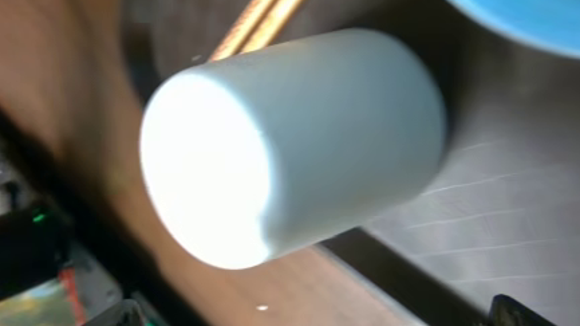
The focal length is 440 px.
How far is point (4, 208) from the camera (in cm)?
38.2
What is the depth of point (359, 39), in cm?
14.7
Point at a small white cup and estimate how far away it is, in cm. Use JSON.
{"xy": [294, 129], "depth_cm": 11.4}
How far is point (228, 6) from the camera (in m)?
0.21
